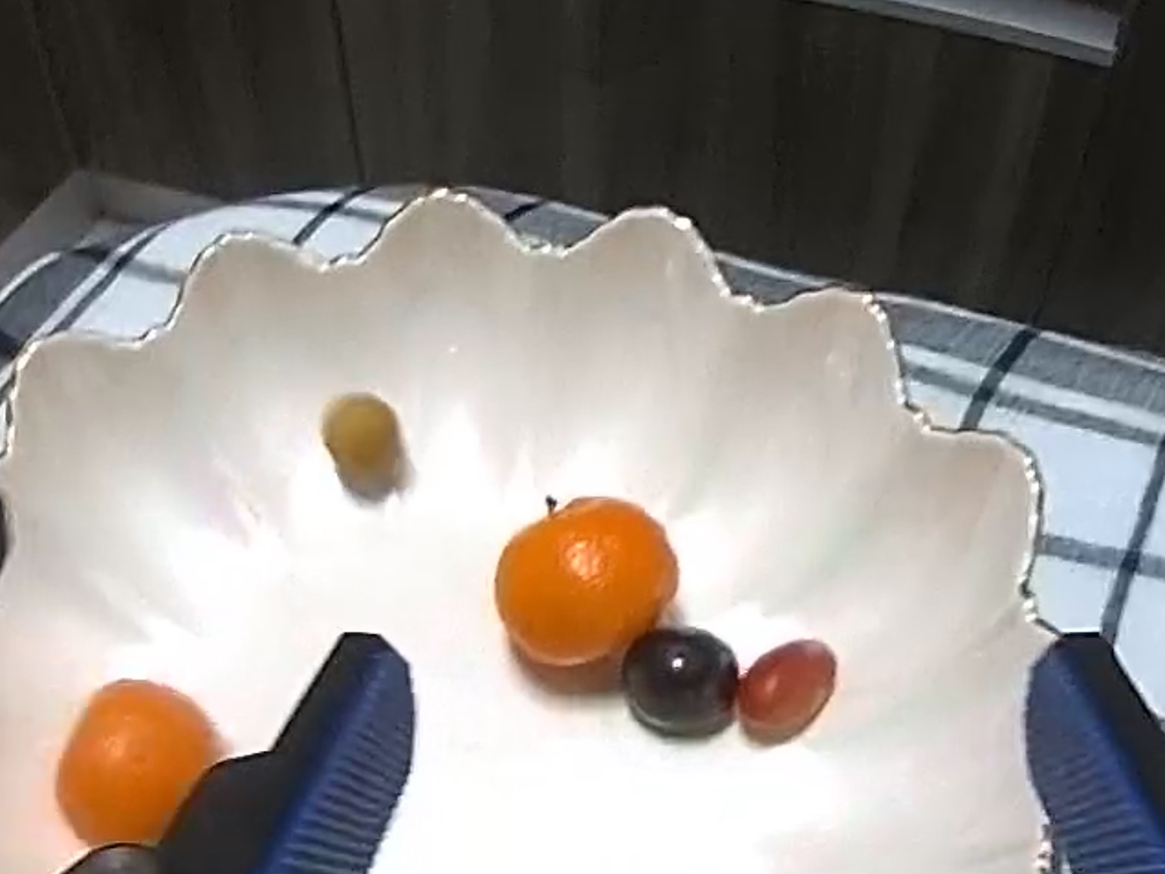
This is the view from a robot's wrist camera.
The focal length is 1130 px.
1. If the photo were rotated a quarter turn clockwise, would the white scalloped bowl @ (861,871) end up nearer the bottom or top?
bottom
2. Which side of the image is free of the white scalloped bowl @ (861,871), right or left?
left
